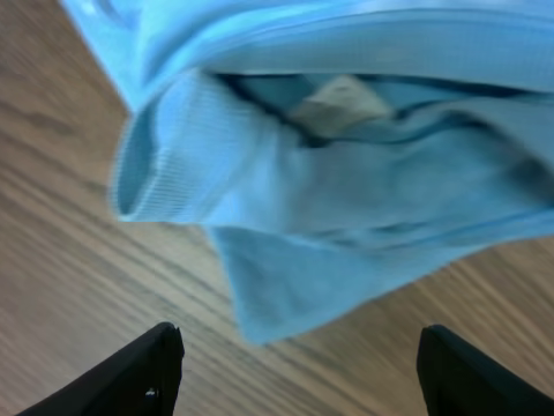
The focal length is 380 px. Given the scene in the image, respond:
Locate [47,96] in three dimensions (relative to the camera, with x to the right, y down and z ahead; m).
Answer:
(-0.110, -0.054, 0.186)

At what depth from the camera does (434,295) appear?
0.542 feet

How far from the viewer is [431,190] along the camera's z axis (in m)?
0.143

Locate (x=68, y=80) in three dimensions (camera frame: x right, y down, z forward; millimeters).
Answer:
(-98, -60, 181)

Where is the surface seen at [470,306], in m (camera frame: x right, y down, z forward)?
(0.087, 0.044, 0.163)

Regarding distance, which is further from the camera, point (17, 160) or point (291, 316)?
point (17, 160)

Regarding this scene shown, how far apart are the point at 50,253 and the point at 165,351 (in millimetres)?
155

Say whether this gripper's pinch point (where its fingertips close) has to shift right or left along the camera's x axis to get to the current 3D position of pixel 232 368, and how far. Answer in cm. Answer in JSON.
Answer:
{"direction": "left", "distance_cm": 2.9}

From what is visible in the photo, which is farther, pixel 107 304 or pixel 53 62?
pixel 107 304

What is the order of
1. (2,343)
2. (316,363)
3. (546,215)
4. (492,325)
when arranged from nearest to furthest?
(546,215) < (492,325) < (316,363) < (2,343)

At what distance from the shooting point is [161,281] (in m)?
0.197

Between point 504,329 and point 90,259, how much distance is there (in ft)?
0.679

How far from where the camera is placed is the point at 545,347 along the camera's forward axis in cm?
15.9

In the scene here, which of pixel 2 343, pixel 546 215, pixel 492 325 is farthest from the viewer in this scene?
pixel 2 343

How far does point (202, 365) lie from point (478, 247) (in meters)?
0.151

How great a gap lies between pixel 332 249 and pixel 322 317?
0.116 ft

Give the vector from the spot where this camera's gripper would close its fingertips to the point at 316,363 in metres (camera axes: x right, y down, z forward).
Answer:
(0.015, 0.044, 0.093)

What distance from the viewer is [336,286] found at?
17.1cm

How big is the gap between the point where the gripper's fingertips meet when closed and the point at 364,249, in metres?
0.076

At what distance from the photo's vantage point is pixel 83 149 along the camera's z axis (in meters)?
0.188

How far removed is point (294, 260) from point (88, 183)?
0.111 m

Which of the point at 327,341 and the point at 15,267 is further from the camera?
the point at 15,267

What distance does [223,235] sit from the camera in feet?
0.586

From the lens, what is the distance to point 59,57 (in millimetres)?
179

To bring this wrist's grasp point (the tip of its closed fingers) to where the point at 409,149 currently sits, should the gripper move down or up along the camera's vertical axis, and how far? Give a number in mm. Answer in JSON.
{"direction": "up", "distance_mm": 57}

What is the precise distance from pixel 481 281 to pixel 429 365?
0.090m

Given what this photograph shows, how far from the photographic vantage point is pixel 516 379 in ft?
0.204
